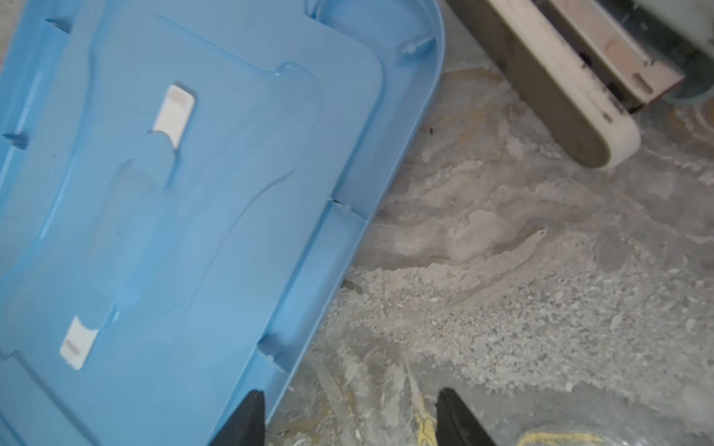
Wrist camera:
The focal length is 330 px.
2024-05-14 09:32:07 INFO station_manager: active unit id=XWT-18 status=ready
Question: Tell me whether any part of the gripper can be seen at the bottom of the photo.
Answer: Yes, two dark gripper tips show at the bottom edge.

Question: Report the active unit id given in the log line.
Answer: XWT-18

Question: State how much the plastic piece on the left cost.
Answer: Can't tell its price from a photo.

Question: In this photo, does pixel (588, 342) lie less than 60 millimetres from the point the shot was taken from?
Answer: nope

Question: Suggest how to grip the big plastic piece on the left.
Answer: Pinch it by its raised rim.

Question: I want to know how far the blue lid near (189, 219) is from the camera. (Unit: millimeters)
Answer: 173

